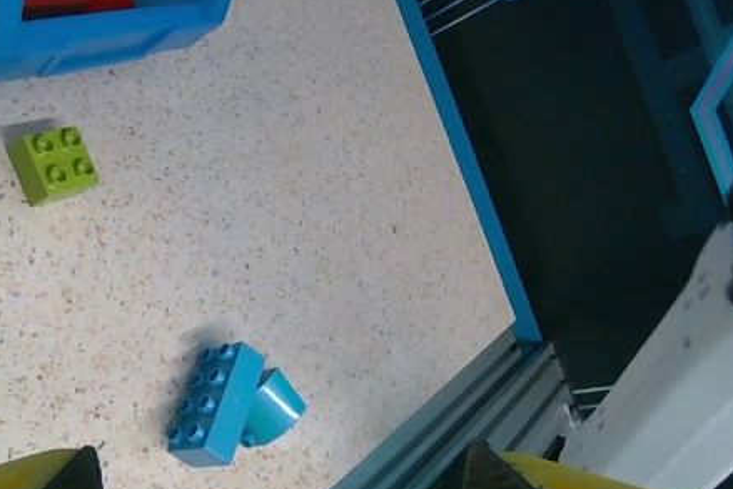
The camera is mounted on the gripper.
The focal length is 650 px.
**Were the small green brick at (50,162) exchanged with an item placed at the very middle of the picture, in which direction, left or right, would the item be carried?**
Left

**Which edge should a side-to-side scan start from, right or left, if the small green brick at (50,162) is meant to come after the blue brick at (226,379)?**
Right

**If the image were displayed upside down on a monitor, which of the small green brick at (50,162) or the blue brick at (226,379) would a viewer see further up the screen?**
The blue brick

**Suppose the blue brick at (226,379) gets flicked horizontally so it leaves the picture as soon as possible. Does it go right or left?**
Left

